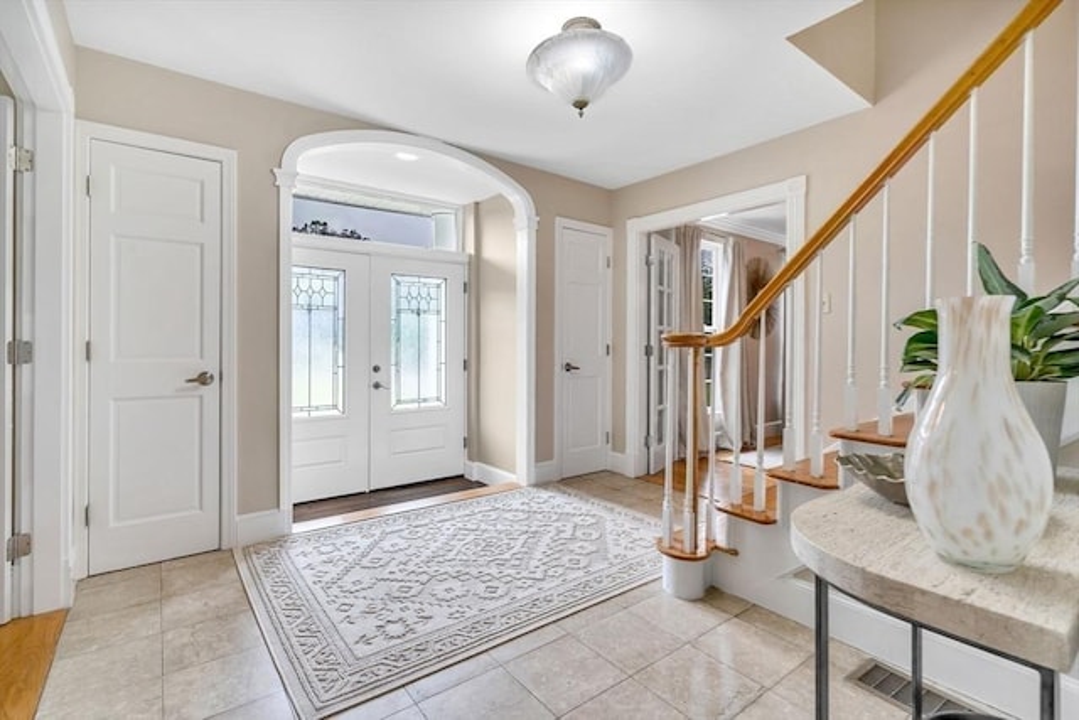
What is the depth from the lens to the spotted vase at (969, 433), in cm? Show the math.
Edge pixels: (964, 296), (987, 571)
True size across the line of sight ≈ 35.6 cm
Size in the image = √((987 − 964)² + (571 − 296)²) = 276 px
Focal length ≈ 510 px
Distance = focal length × true size / size in the image = 510 × 35.6 / 276 = 65.8 cm
